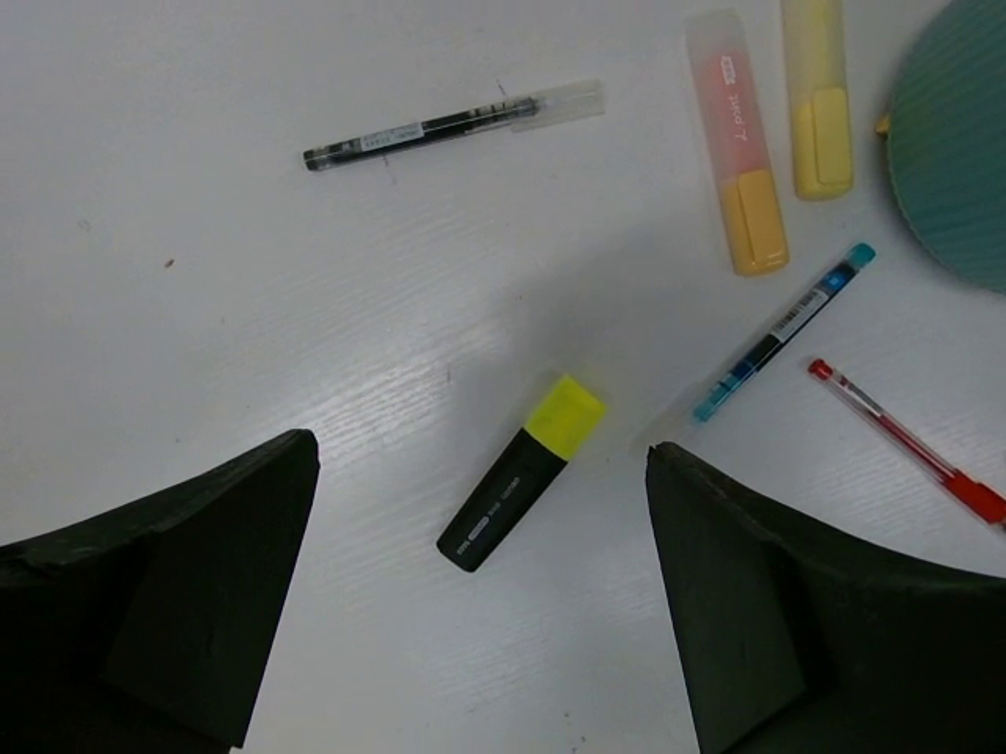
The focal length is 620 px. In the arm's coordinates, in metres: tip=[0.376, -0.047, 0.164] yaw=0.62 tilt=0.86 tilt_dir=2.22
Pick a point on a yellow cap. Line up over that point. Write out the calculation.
Yellow cap: at (563, 420)
Spot straight below the gripper: (504, 408)
Error right in the picture: about 0.027 m
Error up in the picture: about -0.005 m
Picture right, in the arm's axes = (cos(yaw), sin(yaw)) = (cos(0.62), sin(0.62)) = (0.814, 0.581)
Picture up, in the arm's axes = (-sin(yaw), cos(yaw)) = (-0.581, 0.814)
Move = error right * picture right + error up * picture up = 0.027 * (0.814, 0.581) + (-0.005) * (-0.581, 0.814) = (0.025, 0.012) m
Goal = tip + move = (0.376, -0.047) + (0.025, 0.012) = (0.401, -0.035) m
Length of the move = sqrt(0.025^2 + 0.012^2) = 0.028 m
Lined up before the move (within 0.02 m)? 0.028 >= 0.02, so no
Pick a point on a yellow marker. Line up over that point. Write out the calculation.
Yellow marker: at (815, 27)
Spot straight below the gripper: (504, 408)
Error right in the picture: about 0.138 m
Error up in the picture: about 0.173 m
Picture right, in the arm's axes = (cos(yaw), sin(yaw)) = (cos(0.62), sin(0.62)) = (0.814, 0.581)
Picture up, in the arm's axes = (-sin(yaw), cos(yaw)) = (-0.581, 0.814)
Move = error right * picture right + error up * picture up = 0.138 * (0.814, 0.581) + 0.173 * (-0.581, 0.814) = (0.012, 0.221) m
Goal = tip + move = (0.376, -0.047) + (0.012, 0.221) = (0.388, 0.174) m
Length of the move = sqrt(0.012^2 + 0.221^2) = 0.221 m
Lined up before the move (within 0.02 m)? 0.221 >= 0.02, so no
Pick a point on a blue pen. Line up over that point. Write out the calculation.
Blue pen: at (833, 283)
Spot straight below the gripper: (504, 408)
Error right in the picture: about 0.151 m
Error up in the picture: about 0.059 m
Picture right, in the arm's axes = (cos(yaw), sin(yaw)) = (cos(0.62), sin(0.62)) = (0.814, 0.581)
Picture up, in the arm's axes = (-sin(yaw), cos(yaw)) = (-0.581, 0.814)
Move = error right * picture right + error up * picture up = 0.151 * (0.814, 0.581) + 0.059 * (-0.581, 0.814) = (0.089, 0.136) m
Goal = tip + move = (0.376, -0.047) + (0.089, 0.136) = (0.465, 0.089) m
Length of the move = sqrt(0.089^2 + 0.136^2) = 0.163 m
Lined up before the move (within 0.02 m)? 0.163 >= 0.02, so no
